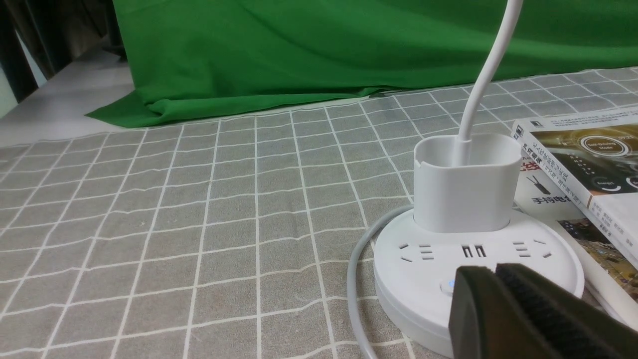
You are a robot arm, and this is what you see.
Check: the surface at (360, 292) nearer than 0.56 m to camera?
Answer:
yes
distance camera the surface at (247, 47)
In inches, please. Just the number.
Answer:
23.7
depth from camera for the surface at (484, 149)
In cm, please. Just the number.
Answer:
32.6
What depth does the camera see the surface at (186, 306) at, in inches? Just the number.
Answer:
13.0
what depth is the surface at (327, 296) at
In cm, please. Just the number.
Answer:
32.0
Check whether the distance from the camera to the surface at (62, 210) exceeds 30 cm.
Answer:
yes
